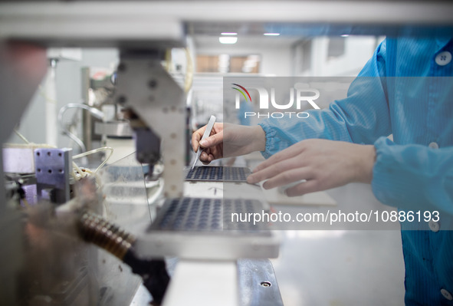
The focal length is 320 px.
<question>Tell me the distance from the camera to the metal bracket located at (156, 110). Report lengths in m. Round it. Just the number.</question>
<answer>0.38</answer>
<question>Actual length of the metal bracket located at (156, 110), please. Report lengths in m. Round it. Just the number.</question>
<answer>0.18</answer>
